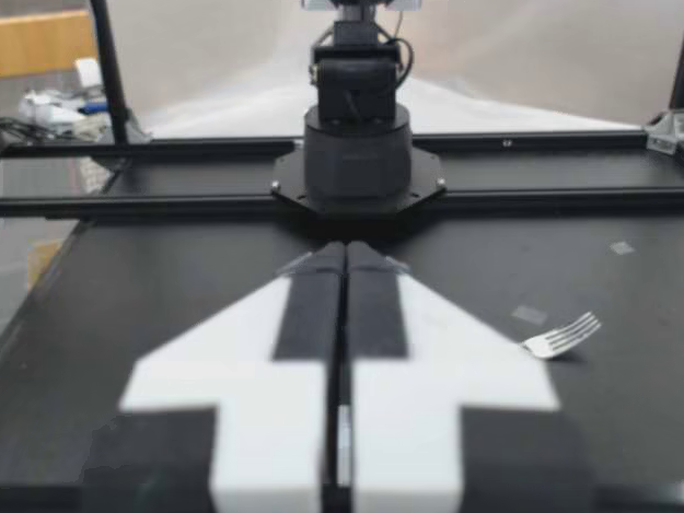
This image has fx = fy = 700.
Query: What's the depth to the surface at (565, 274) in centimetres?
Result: 68.0 cm.
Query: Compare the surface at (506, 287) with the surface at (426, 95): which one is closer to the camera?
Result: The surface at (506, 287).
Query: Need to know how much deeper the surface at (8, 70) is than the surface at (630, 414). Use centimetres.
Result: 327.2 cm.
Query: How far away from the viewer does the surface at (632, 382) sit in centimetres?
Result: 54.2 cm.
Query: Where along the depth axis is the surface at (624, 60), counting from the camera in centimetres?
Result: 102.9 cm.
